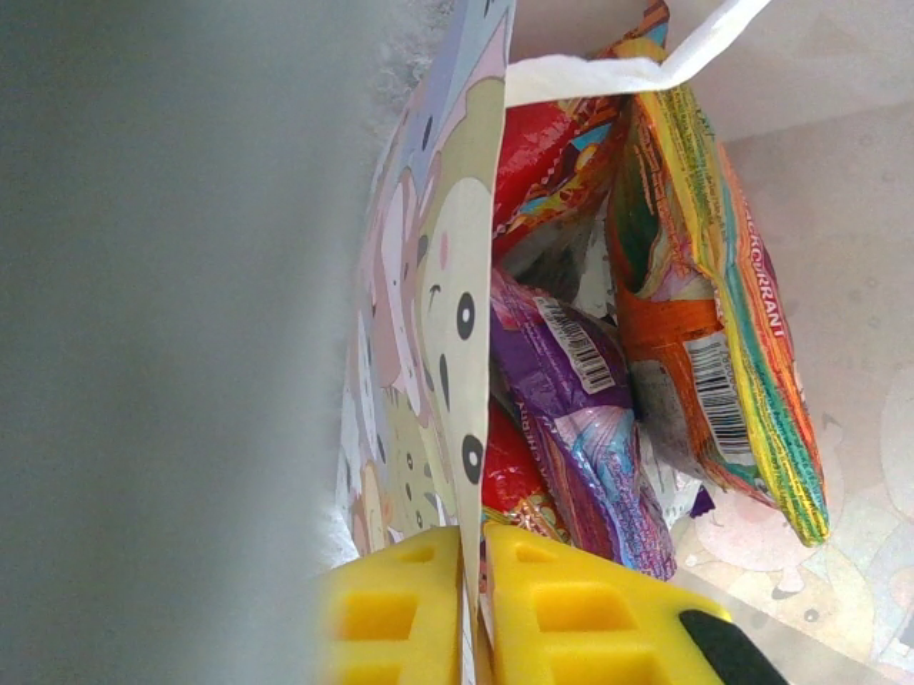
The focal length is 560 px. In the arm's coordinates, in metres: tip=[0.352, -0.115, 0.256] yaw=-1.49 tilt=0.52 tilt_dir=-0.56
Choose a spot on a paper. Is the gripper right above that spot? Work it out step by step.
Paper: at (474, 600)
Going straight down, the gripper lands at: (335, 390)
Error right in the picture: about -0.006 m (as if seen from straight overhead; perspective puts the point's pixel right of the landing spot)
Error up in the picture: about 0.001 m
Picture right, in the arm's axes = (cos(yaw), sin(yaw)) = (cos(-1.49), sin(-1.49)) = (0.081, -0.997)
Picture up, in the arm's axes = (-sin(yaw), cos(yaw)) = (0.997, 0.081)
Move = error right * picture right + error up * picture up = -0.006 * (0.081, -0.997) + 0.001 * (0.997, 0.081) = (0.001, 0.006) m
New position = tip + move = (0.352, -0.115) + (0.001, 0.006) = (0.353, -0.109) m
Distance to move = sqrt(0.001^2 + 0.006^2) = 0.006 m
Lined up (within 0.02 m)? 0.006 < 0.02, so yes
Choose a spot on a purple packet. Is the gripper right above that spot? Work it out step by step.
Purple packet: at (586, 414)
Going straight down, the gripper lands at: (335, 390)
Error right in the picture: about 0.058 m
Error up in the picture: about 0.010 m (as if seen from straight overhead; perspective puts the point's pixel below the landing spot)
Picture right, in the arm's axes = (cos(yaw), sin(yaw)) = (cos(-1.49), sin(-1.49)) = (0.081, -0.997)
Picture up, in the arm's axes = (-sin(yaw), cos(yaw)) = (0.997, 0.081)
Move = error right * picture right + error up * picture up = 0.058 * (0.081, -0.997) + 0.010 * (0.997, 0.081) = (0.015, -0.057) m
New position = tip + move = (0.352, -0.115) + (0.015, -0.057) = (0.367, -0.172) m
Distance to move = sqrt(0.015^2 + (-0.057)^2) = 0.059 m
Lined up (within 0.02 m)? 0.059 >= 0.02, so no
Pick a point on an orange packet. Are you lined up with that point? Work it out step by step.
Orange packet: at (714, 314)
Going straight down, the gripper lands at: (335, 390)
Error right in the picture: about 0.077 m
Error up in the picture: about 0.040 m
Picture right, in the arm's axes = (cos(yaw), sin(yaw)) = (cos(-1.49), sin(-1.49)) = (0.081, -0.997)
Picture up, in the arm's axes = (-sin(yaw), cos(yaw)) = (0.997, 0.081)
Move = error right * picture right + error up * picture up = 0.077 * (0.081, -0.997) + 0.040 * (0.997, 0.081) = (0.046, -0.074) m
New position = tip + move = (0.352, -0.115) + (0.046, -0.074) = (0.398, -0.189) m
Distance to move = sqrt(0.046^2 + (-0.074)^2) = 0.087 m
Lined up (within 0.02 m)? 0.087 >= 0.02, so no
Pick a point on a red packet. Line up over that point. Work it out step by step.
Red packet: at (550, 157)
Going straight down, the gripper lands at: (335, 390)
Error right in the picture: about 0.040 m
Error up in the picture: about 0.082 m
Picture right, in the arm's axes = (cos(yaw), sin(yaw)) = (cos(-1.49), sin(-1.49)) = (0.081, -0.997)
Picture up, in the arm's axes = (-sin(yaw), cos(yaw)) = (0.997, 0.081)
Move = error right * picture right + error up * picture up = 0.040 * (0.081, -0.997) + 0.082 * (0.997, 0.081) = (0.085, -0.033) m
New position = tip + move = (0.352, -0.115) + (0.085, -0.033) = (0.437, -0.148) m
Distance to move = sqrt(0.085^2 + (-0.033)^2) = 0.091 m
Already lined up (within 0.02 m)? 0.091 >= 0.02, so no
